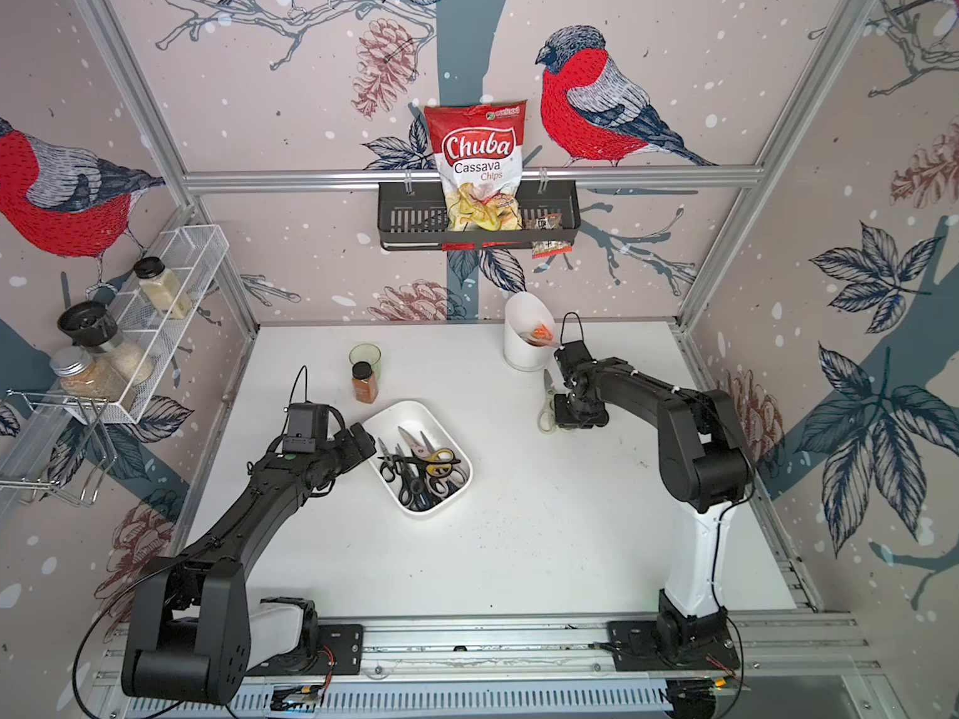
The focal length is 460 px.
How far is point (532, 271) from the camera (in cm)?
118.4
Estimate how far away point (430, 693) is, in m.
0.714
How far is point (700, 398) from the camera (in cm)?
59.3
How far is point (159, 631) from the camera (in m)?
0.415
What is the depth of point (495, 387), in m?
1.098
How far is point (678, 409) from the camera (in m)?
0.568
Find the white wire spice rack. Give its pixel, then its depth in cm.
(151, 320), 80.6 cm
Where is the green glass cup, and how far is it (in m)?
(361, 352), 1.096 m
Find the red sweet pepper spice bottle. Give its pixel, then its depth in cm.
(365, 382), 101.4 cm
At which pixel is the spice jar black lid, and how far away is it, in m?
(160, 284), 0.744 m
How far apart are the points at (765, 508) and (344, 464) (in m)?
0.872
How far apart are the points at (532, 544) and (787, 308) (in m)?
0.692
